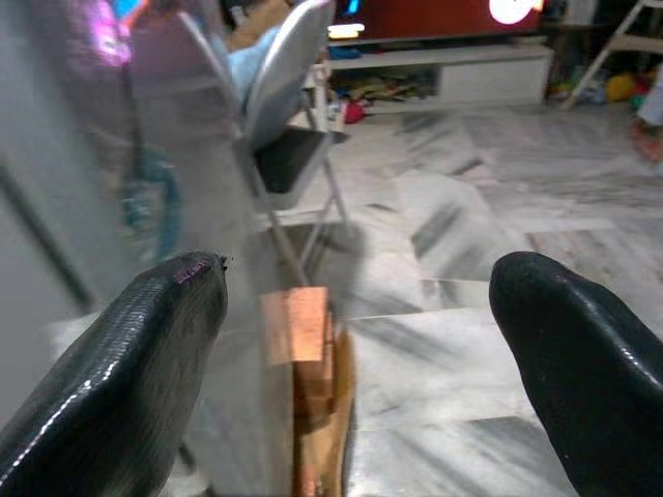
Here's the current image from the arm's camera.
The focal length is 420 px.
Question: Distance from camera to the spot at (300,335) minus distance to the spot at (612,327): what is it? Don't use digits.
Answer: Seven hundred seventy-three millimetres.

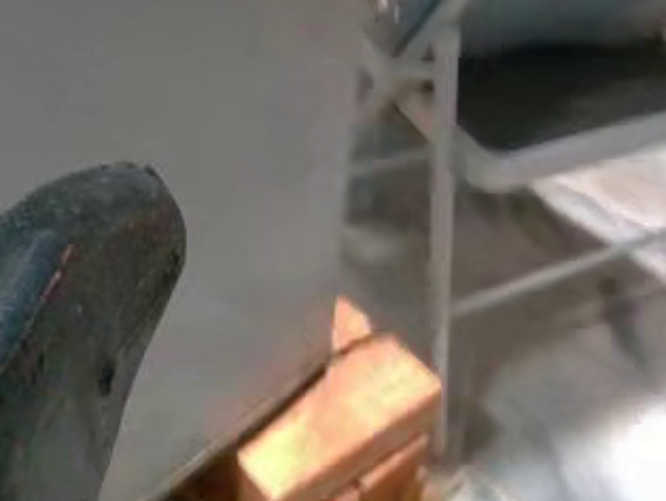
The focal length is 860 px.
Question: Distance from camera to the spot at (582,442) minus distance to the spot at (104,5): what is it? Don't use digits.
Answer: Five hundred eighty-seven millimetres.

